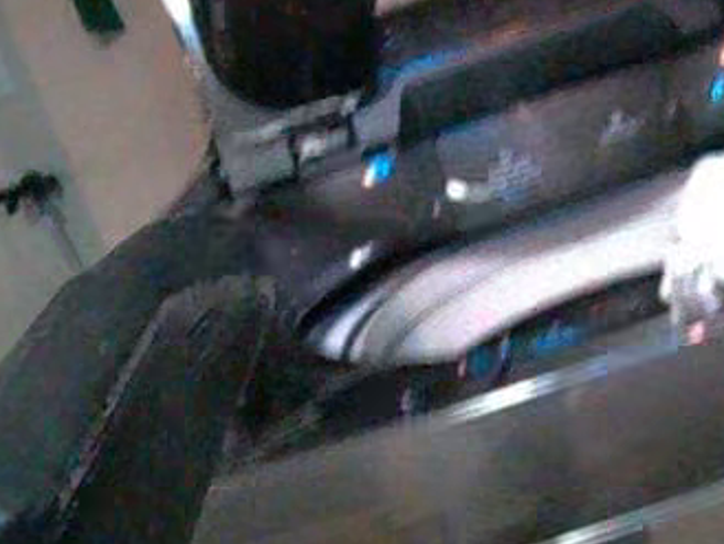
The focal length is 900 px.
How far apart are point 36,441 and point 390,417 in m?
0.243

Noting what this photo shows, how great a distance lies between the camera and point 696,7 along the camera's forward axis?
0.653 m

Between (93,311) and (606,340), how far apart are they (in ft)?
0.783

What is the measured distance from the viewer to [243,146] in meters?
0.681

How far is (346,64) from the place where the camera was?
0.665 meters

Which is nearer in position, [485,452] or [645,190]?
[485,452]

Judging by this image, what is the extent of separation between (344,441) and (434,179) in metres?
0.424

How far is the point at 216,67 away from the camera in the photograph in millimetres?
655

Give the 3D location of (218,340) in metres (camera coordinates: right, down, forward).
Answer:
(-0.013, 0.006, 0.089)

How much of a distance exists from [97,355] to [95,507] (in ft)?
0.037

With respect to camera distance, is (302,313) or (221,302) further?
(302,313)

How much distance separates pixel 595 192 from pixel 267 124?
282mm

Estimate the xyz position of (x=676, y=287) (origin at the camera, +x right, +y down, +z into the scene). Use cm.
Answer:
(13.1, 0.7, 36.4)

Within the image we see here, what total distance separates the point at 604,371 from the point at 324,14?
1.407 feet

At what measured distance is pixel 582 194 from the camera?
0.739 metres

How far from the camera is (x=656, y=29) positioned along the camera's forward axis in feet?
2.173

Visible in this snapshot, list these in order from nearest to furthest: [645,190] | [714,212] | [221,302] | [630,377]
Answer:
[221,302], [630,377], [714,212], [645,190]

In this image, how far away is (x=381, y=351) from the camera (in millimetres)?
677

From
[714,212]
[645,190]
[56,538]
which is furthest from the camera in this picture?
[645,190]

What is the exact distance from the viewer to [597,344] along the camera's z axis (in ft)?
0.963

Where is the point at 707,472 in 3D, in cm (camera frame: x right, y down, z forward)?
(11.3, 6.6, 29.1)

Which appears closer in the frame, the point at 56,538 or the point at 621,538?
the point at 56,538

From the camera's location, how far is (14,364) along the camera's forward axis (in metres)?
0.073
